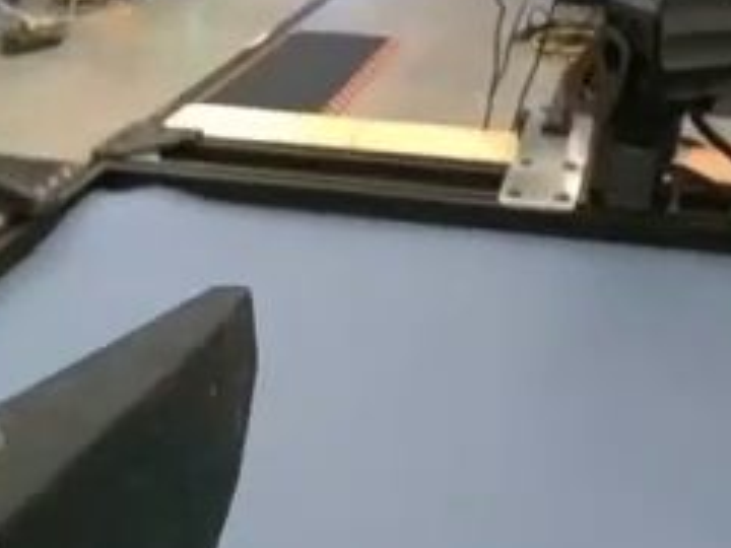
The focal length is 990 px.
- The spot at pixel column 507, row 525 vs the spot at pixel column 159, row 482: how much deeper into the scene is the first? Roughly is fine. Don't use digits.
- Three hundred twenty-nine millimetres
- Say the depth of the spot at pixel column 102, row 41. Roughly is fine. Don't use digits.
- Three thousand eight hundred fifty-two millimetres
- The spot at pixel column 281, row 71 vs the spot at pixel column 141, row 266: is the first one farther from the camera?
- Yep
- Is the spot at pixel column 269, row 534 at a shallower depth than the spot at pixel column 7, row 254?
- Yep
